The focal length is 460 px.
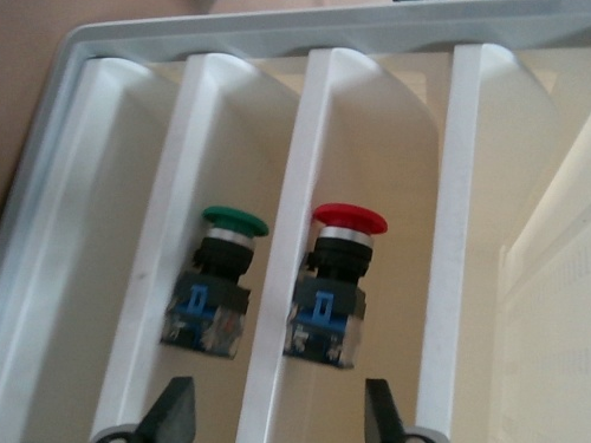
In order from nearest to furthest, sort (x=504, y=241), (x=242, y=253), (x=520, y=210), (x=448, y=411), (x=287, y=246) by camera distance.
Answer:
(x=448, y=411)
(x=287, y=246)
(x=242, y=253)
(x=520, y=210)
(x=504, y=241)

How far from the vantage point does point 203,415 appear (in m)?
0.237

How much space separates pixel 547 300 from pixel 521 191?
78 mm

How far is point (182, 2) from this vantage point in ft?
1.204

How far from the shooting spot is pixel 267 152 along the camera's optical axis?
1.031 ft

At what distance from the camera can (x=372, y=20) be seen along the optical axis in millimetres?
210

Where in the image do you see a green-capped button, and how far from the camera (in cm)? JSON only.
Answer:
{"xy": [221, 279], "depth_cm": 23.6}

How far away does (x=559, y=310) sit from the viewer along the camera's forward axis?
0.256m

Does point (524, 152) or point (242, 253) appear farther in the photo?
point (524, 152)

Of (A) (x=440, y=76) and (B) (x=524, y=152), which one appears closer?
(A) (x=440, y=76)

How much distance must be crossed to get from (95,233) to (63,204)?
0.028m

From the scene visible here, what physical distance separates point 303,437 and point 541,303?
0.197 metres

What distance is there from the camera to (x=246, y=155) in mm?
291

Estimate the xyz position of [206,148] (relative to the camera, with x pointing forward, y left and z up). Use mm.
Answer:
(244, 47, 38)

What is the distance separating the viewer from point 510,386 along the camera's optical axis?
399 mm

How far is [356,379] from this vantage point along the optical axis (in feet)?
0.974

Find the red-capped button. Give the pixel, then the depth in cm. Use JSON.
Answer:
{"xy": [341, 274], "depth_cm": 21.7}

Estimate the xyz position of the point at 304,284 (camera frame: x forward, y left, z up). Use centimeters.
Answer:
(21.1, -0.4, -2.9)

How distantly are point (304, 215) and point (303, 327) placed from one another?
0.167 ft
